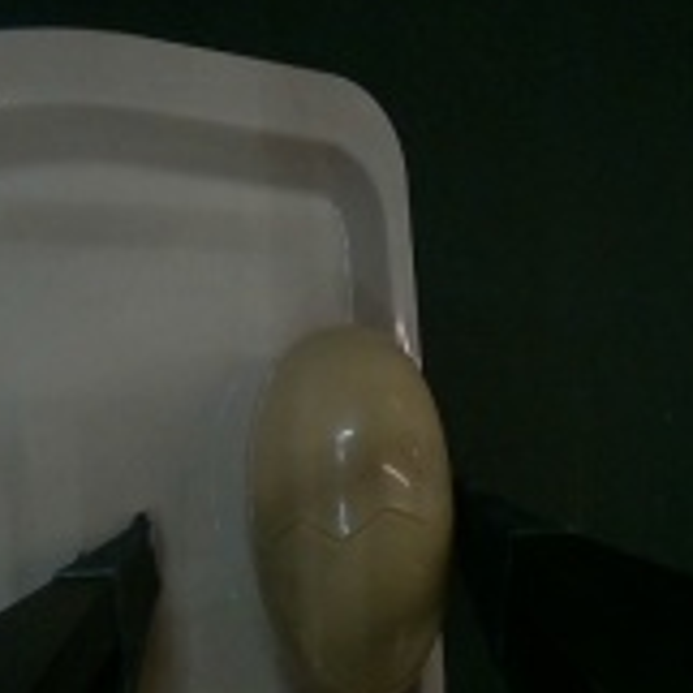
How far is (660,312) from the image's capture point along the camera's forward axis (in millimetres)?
218

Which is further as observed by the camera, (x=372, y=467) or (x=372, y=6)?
(x=372, y=6)

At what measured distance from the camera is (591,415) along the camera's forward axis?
0.681ft

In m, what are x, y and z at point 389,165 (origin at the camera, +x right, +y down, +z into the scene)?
(0.011, -0.035, 0.183)

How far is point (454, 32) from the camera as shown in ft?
0.658

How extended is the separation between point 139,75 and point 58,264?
3.8 cm

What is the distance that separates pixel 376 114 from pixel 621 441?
4.15 inches

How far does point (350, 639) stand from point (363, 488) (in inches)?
0.93

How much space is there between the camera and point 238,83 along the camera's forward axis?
16.8 cm

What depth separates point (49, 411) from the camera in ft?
0.499

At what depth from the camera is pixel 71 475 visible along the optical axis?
152mm

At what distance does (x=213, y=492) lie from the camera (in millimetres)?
163

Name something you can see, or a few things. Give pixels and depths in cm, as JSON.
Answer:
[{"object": "tray", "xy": [2, 269], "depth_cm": 15.1}, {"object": "egg", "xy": [350, 518], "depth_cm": 13.6}]

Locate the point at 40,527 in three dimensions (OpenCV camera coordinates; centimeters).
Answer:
(-7.1, 3.1, 14.9)

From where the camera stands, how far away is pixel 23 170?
0.154m

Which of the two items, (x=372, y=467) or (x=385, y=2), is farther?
(x=385, y=2)

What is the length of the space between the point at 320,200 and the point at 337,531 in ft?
0.237
